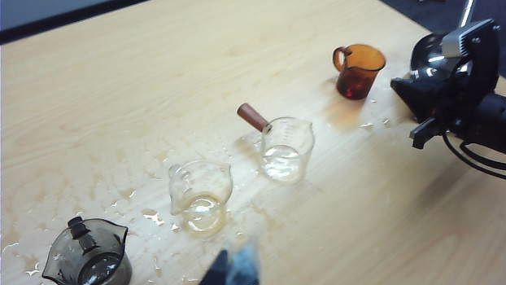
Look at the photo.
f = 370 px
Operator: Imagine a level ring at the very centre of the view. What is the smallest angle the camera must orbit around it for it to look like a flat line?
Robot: ~53°.
